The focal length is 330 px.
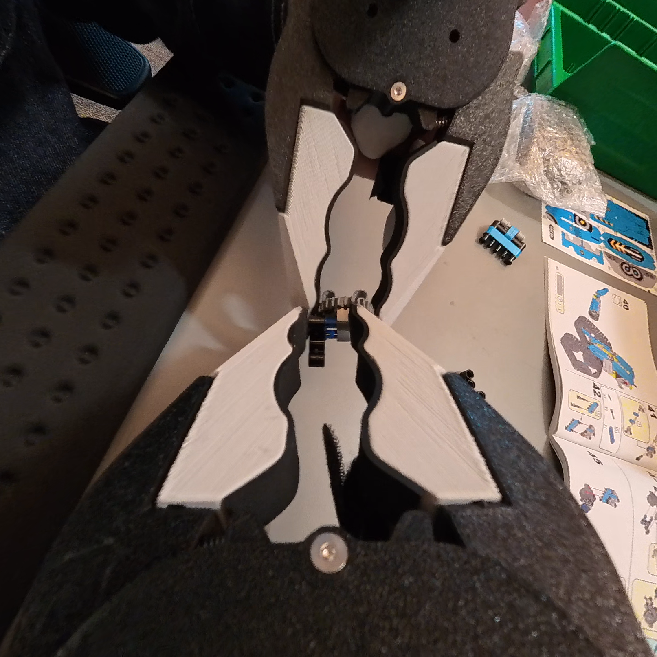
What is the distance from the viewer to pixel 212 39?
0.724ft

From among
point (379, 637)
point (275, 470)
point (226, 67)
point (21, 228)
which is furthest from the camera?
point (226, 67)

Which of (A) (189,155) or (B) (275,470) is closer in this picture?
(B) (275,470)

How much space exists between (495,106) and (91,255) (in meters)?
0.22

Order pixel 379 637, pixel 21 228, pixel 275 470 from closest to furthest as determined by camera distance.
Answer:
pixel 379 637
pixel 275 470
pixel 21 228

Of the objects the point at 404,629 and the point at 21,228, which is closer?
the point at 404,629

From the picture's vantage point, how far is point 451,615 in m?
0.04

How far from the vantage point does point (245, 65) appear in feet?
0.74

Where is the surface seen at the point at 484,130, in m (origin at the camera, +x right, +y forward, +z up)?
(0.063, 0.136, 0.079)

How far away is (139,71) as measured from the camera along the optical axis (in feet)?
1.02

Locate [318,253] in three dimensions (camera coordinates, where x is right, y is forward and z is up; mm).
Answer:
(-4, 152, 34)

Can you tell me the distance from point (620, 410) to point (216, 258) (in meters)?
0.35

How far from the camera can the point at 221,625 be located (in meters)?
0.04

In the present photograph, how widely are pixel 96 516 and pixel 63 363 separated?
0.14 m

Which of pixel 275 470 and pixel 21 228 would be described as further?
pixel 21 228

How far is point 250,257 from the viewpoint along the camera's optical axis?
0.24 metres

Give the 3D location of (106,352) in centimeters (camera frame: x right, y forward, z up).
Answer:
(-11.9, 17.7, -1.3)

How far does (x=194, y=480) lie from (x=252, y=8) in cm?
24.9

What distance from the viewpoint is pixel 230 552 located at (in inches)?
1.97

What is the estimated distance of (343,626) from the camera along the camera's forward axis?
4.2cm

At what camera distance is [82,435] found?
16.2 cm

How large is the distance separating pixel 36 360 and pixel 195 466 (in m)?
0.15
